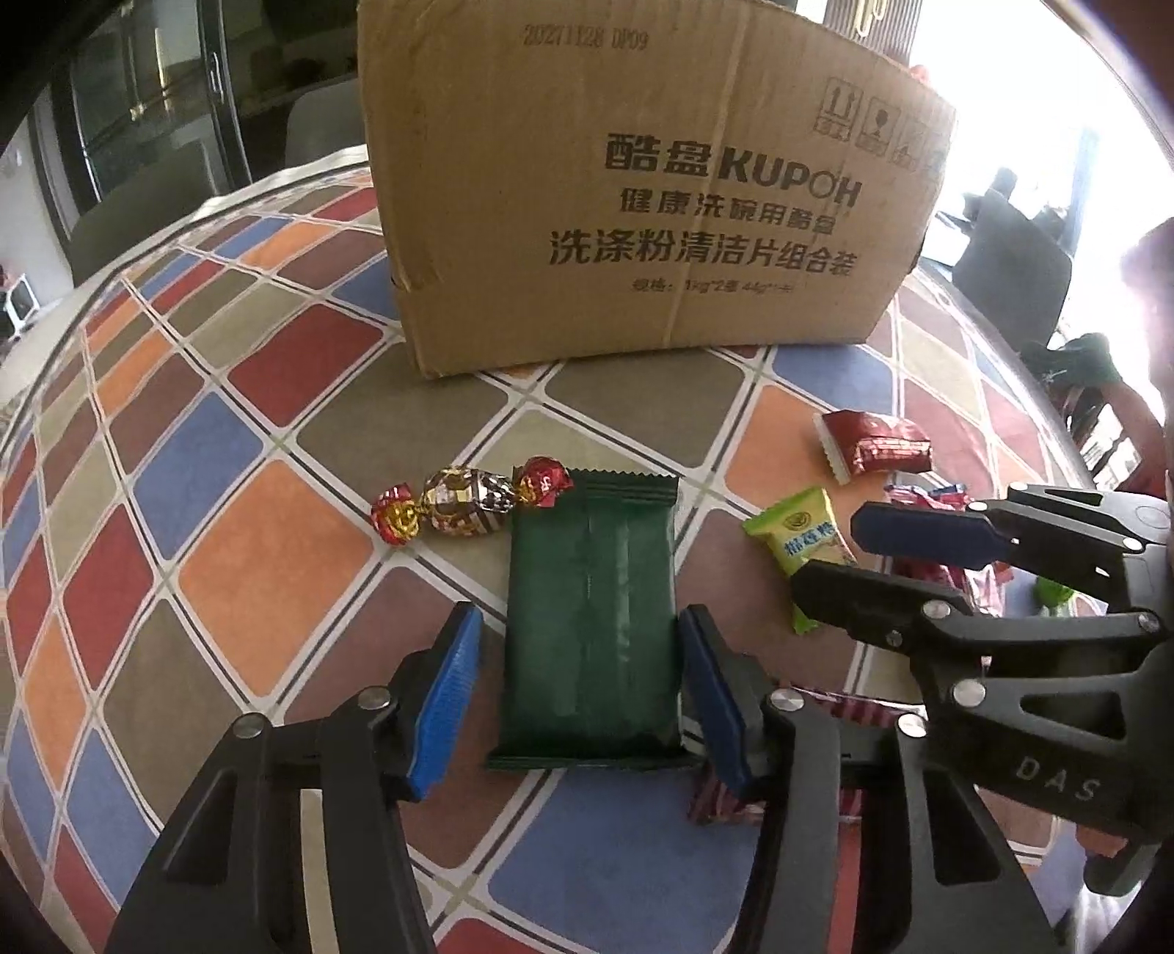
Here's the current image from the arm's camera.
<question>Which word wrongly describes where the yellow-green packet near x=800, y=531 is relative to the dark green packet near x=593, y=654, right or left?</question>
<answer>Left.</answer>
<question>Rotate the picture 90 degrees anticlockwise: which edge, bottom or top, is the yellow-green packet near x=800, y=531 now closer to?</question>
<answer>Top.</answer>
